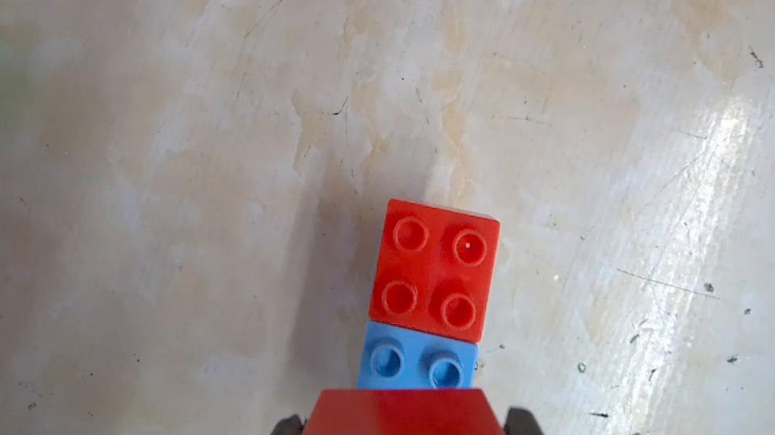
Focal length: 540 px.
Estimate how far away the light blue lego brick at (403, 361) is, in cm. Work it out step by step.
True size ~ 3.1 cm
Edge pixels: (362, 354), (473, 374)
Apparent size = sqrt((473 - 362)**2 + (374 - 354)**2) = 113 px
Depth = focal length * true size / apparent size = 540 * 3.1 / 113 = 14.8 cm
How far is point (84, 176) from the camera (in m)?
0.216
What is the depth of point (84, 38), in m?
0.218
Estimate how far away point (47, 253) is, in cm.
21.7
